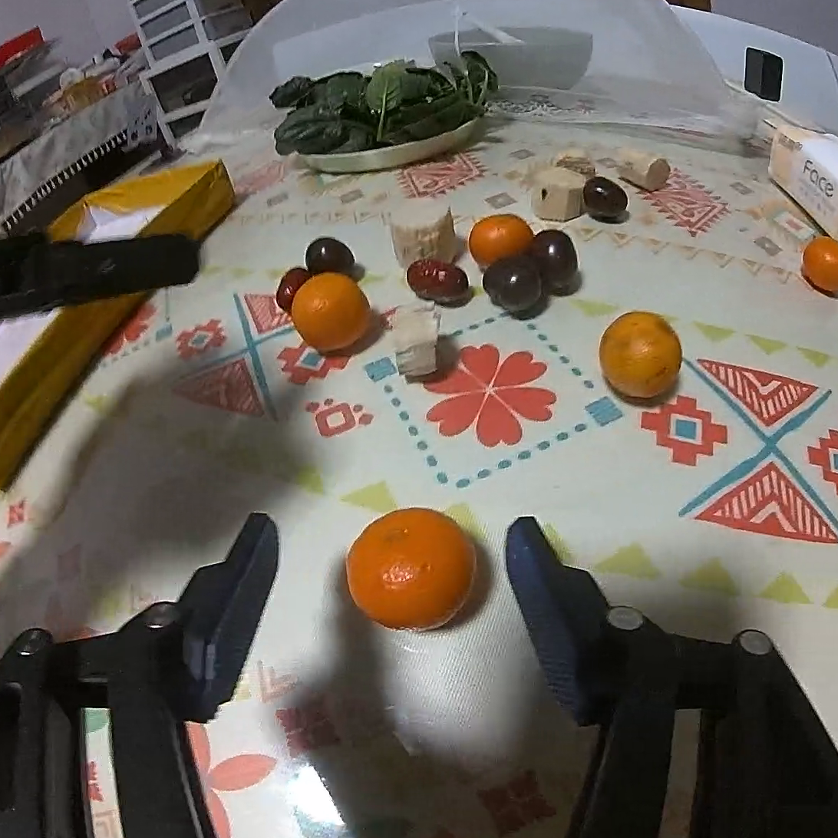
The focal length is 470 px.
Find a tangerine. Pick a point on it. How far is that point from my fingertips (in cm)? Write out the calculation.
Where the fingertips would meet: pixel (393, 532), depth ≈ 12.9 cm
Tangerine: pixel (411, 578), depth ≈ 11.4 cm
Ahead = object depth - fingertip depth = 11.4 - 12.9 = -1.5 cm
Right of the fingertips ≈ 0.5 cm
Down from the fingertips ≈ 0.8 cm
Straight-line distance = √(ahead² + right² + down²) = √((-1.5)² + 0.5² + 0.8²) = 1.8 cm
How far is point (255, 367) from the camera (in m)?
0.225
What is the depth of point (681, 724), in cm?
9.4
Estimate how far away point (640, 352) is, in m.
0.151
